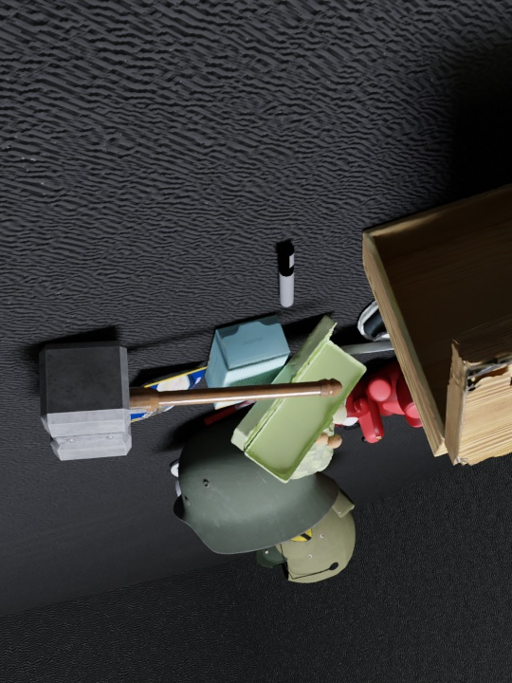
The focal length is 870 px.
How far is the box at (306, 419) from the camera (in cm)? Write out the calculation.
Opposite edges: (335, 323), (238, 448)
Physical size ≈ 19.4 cm
Size in pixels = √((335 − 238)² + (448 − 323)²) = 158 px
Depth = focal length × physical size / size in pixels = 870 × 19.4 / 158 = 106.8 cm
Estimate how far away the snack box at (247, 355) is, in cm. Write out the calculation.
Opposite edges: (210, 351), (290, 351)
Physical size ≈ 9.8 cm
Size in pixels = 290 − 210 = 80 px
Depth = focal length × physical size / size in pixels = 870 × 9.8 / 80 = 106.6 cm
